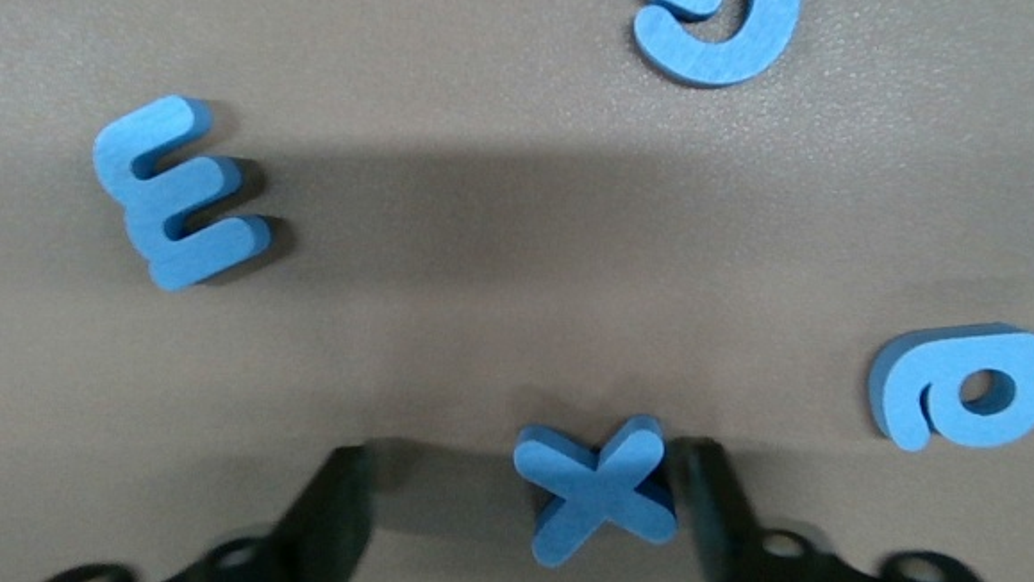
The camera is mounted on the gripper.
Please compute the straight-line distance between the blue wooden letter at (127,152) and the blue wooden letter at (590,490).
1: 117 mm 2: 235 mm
1

